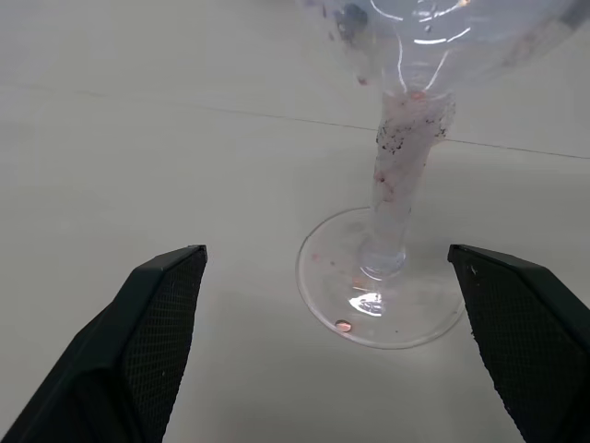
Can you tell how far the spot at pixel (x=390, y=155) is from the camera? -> 10.6 cm, roughly.
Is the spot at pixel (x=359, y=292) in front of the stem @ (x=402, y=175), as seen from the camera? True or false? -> False
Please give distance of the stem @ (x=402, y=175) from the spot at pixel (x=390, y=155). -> Around 0.9 cm.
